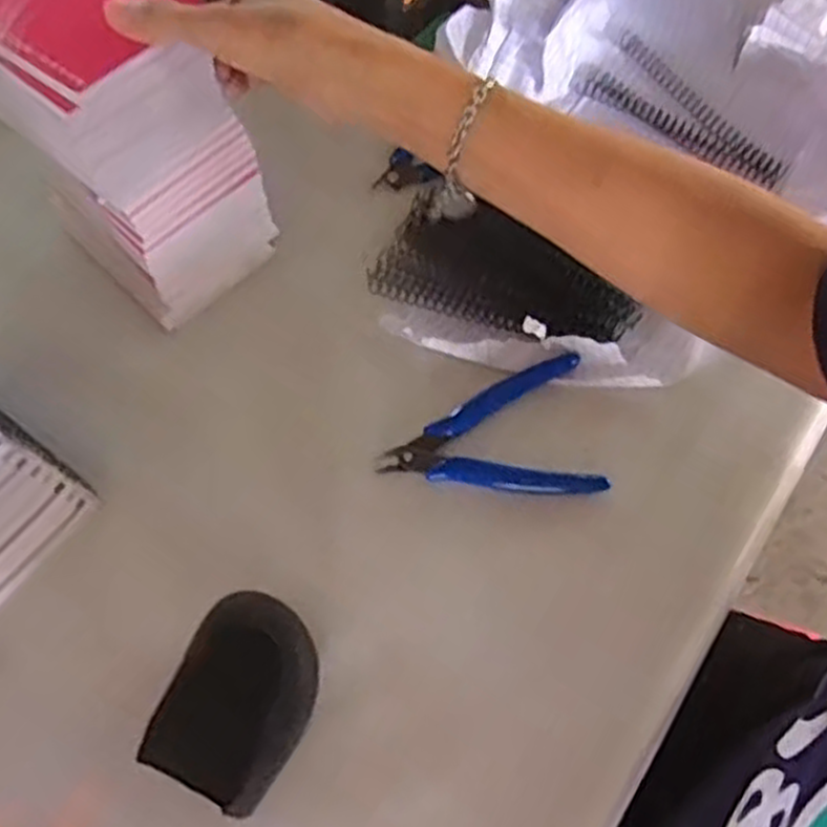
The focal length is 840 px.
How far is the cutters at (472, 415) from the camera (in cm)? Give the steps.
Opposite edges: (377, 467), (610, 488)
Physical size ≈ 13.0 cm
Size in pixels = sqrt((610 - 377)^2 + (488 - 467)^2) = 234 px
Distance = focal length * physical size / size in pixels = 840 * 13.0 / 234 = 46.7 cm
